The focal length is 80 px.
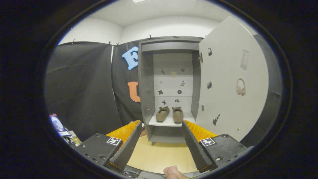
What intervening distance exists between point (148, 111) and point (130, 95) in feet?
1.769

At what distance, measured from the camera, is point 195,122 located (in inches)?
18.38

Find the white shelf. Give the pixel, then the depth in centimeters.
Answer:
(169, 122), 53.4 centimeters

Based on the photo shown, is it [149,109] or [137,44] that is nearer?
[149,109]

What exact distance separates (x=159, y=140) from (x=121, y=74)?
1014mm

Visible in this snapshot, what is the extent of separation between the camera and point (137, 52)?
35.85 inches

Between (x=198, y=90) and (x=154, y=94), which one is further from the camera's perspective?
(x=154, y=94)

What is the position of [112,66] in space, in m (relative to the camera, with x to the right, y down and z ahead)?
(-0.703, -0.402, 0.957)

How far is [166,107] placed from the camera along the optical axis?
67.0 cm

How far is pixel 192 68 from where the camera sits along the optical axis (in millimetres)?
627

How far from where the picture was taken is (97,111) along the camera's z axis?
745 millimetres

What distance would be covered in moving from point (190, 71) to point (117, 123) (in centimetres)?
126.1

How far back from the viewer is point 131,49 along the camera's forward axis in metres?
0.913

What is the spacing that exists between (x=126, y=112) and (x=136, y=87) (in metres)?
0.467

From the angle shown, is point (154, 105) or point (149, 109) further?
point (154, 105)

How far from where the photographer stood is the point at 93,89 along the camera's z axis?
0.709 m

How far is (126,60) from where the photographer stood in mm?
971

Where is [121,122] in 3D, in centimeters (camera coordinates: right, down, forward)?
(-63.6, 59.4, 106.8)
